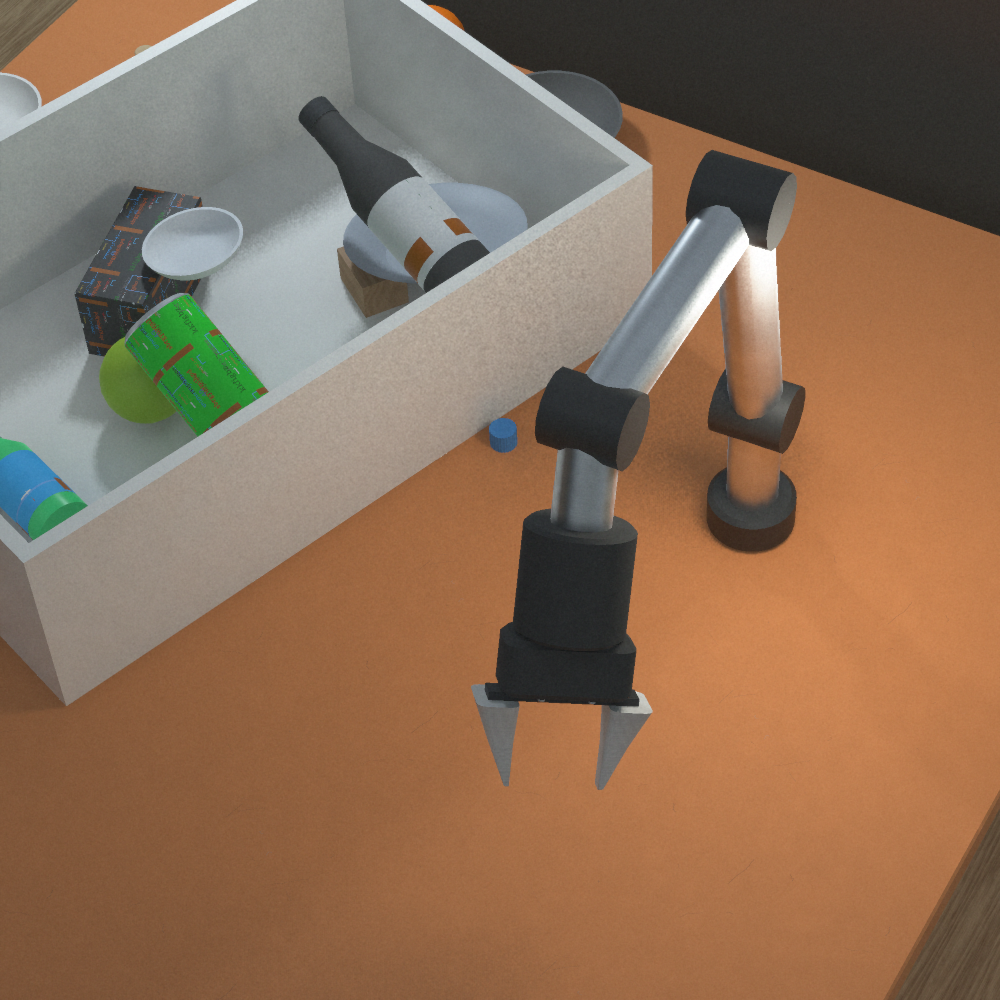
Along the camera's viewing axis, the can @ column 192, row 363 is 1.92 metres out.
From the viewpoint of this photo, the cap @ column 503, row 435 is 1.99 metres away.
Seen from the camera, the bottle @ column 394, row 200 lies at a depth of 1.98 metres.
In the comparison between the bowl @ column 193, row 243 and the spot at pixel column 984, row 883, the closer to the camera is the bowl @ column 193, row 243.
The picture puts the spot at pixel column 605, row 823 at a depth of 1.76 metres.
